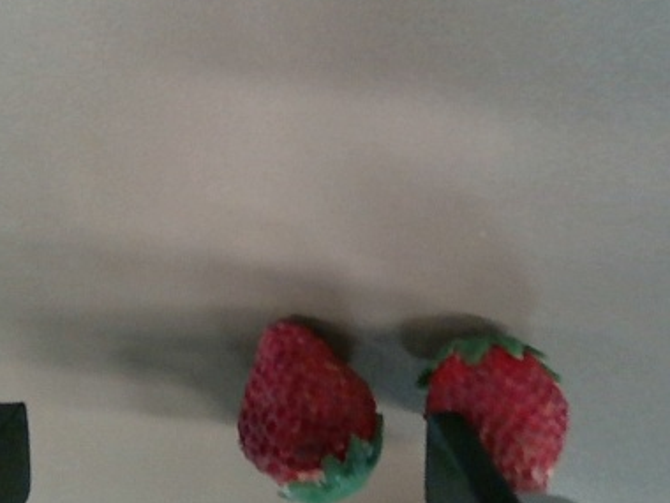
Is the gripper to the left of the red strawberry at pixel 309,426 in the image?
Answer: Yes
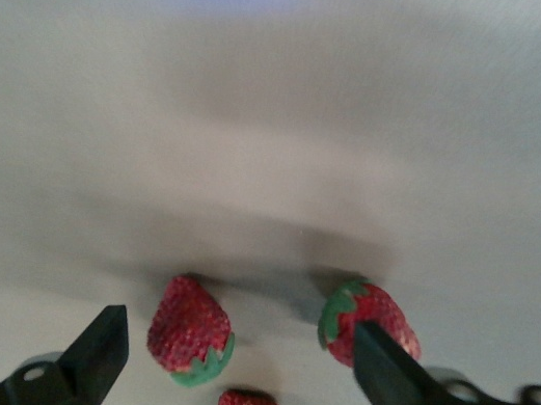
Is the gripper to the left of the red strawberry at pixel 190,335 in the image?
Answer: No
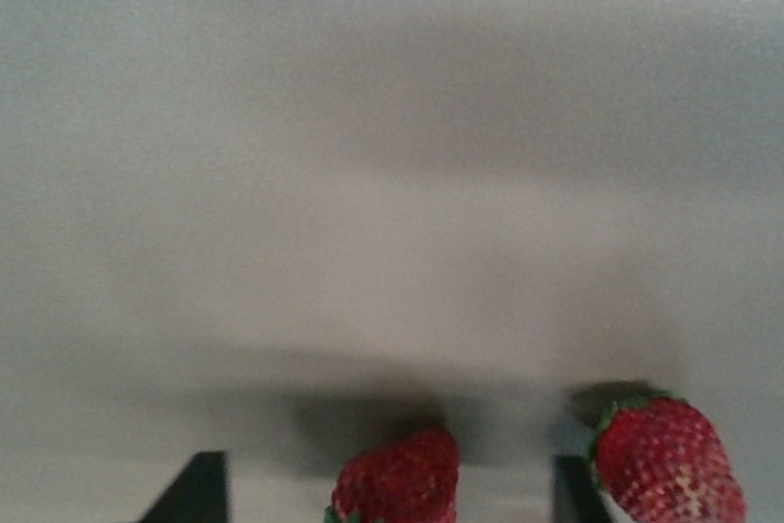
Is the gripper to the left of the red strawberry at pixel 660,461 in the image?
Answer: Yes
